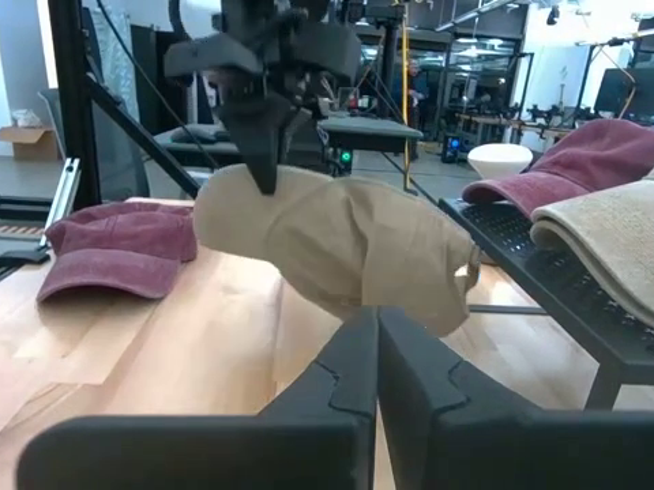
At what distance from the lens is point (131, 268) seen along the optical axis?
502 mm

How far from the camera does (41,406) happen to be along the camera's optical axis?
1.114 ft

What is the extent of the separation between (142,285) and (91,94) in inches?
14.31

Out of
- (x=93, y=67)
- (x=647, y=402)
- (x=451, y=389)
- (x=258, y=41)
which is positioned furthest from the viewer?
(x=93, y=67)

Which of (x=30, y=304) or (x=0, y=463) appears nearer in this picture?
(x=0, y=463)

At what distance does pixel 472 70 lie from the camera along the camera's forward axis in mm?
4469

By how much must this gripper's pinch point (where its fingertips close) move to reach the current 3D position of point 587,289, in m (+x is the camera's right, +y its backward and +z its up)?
(0.155, -0.171, -0.010)

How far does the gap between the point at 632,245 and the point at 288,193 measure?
24.5 centimetres

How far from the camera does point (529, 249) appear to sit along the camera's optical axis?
34.3 centimetres

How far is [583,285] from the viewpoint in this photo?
0.284 meters

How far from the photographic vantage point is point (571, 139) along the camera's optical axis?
0.463 metres

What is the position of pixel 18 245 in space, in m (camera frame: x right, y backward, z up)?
(-0.473, -0.682, -0.001)

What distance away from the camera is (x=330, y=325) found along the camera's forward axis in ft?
1.582

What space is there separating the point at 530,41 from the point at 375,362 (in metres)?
5.159

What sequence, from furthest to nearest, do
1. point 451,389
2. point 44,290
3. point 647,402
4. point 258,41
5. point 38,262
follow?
point 38,262
point 44,290
point 647,402
point 258,41
point 451,389

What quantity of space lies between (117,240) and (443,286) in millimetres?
392

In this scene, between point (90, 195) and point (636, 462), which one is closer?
point (636, 462)

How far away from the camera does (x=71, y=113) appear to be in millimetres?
681

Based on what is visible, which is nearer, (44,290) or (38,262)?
(44,290)

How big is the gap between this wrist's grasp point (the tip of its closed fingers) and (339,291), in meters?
0.259

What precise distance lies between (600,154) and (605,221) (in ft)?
0.659

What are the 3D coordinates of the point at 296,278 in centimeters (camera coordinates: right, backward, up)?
(-2.6, -37.9, -2.9)

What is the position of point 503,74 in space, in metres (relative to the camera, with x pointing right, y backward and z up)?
(1.809, -4.472, 1.751)

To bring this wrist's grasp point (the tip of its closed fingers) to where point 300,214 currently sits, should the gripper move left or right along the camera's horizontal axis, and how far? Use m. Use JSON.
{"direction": "left", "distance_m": 0.034}

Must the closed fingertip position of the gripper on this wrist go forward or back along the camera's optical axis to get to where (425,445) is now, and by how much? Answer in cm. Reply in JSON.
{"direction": "back", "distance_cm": 4.1}

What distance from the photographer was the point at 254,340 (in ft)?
1.463

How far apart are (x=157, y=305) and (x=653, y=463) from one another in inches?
20.22
